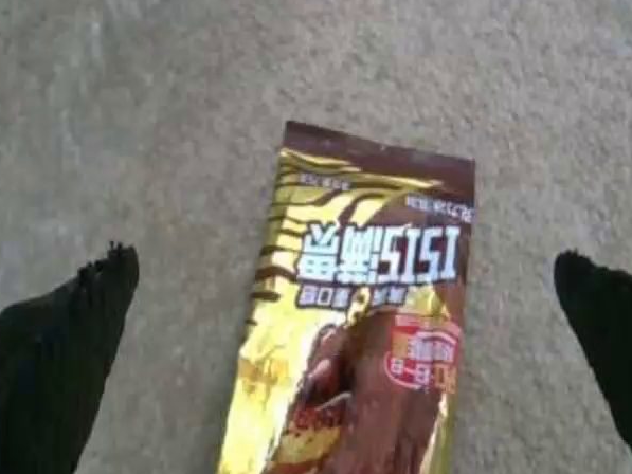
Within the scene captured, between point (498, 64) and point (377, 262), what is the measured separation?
9.2 cm

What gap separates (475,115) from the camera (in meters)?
0.22

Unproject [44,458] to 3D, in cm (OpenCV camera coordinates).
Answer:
(-4.3, 2.7, 8.2)

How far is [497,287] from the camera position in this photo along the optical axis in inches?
7.60

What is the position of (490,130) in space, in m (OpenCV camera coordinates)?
(0.071, -0.033, 0.215)

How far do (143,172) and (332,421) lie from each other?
0.377 feet

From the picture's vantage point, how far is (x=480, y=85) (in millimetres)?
222

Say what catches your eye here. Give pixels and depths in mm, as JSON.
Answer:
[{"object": "flat yellow-brown candy wrapper", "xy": [348, 395], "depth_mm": 167}]

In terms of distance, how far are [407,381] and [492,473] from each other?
0.04m

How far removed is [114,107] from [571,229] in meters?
0.19

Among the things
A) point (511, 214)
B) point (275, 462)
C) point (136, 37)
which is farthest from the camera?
point (136, 37)

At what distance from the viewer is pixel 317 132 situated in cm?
21.1

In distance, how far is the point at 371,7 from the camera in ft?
0.79

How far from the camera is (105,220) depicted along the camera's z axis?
212mm

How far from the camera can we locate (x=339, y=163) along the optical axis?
0.20 metres

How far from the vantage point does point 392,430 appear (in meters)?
0.16

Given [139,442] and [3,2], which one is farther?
[3,2]

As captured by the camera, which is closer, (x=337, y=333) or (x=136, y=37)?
(x=337, y=333)
